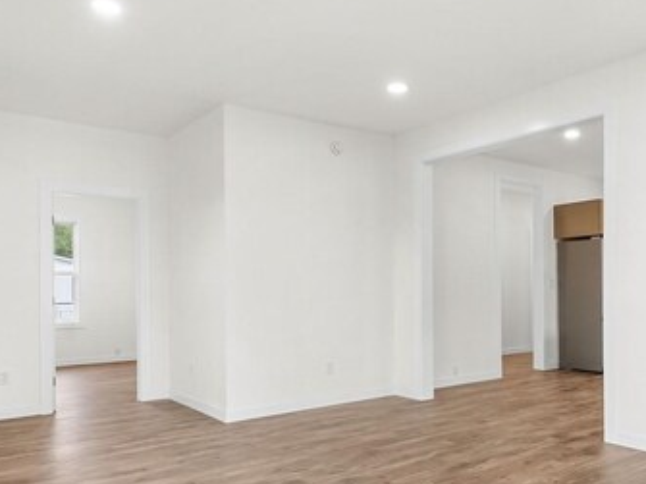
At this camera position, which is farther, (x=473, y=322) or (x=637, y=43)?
(x=473, y=322)

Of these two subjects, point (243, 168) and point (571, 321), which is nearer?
point (243, 168)

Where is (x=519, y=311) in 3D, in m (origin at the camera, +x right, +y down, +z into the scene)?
(3.26, 1.15, 9.39)

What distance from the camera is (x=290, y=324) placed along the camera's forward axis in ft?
17.5

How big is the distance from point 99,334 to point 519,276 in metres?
6.70

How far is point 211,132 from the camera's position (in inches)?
212

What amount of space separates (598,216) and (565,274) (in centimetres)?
88

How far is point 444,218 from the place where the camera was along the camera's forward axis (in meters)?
6.61

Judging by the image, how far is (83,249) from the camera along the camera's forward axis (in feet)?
30.7

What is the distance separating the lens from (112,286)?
948 centimetres

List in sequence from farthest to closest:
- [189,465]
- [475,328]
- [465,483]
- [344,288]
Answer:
[475,328] → [344,288] → [189,465] → [465,483]

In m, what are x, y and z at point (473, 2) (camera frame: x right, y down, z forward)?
(0.83, -1.29, 3.25)

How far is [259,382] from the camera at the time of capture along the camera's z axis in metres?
5.10

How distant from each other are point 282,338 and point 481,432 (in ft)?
6.34

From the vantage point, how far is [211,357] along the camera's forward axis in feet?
17.2

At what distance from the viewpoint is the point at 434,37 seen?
3.71m

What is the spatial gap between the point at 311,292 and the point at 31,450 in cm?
247

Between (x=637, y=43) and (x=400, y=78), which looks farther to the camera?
(x=400, y=78)

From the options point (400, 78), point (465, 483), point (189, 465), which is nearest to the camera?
point (465, 483)

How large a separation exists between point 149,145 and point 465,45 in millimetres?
3590

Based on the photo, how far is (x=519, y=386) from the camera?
619cm

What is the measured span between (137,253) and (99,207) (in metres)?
3.63

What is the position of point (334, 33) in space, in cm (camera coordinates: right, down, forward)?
(9, -125, 371)
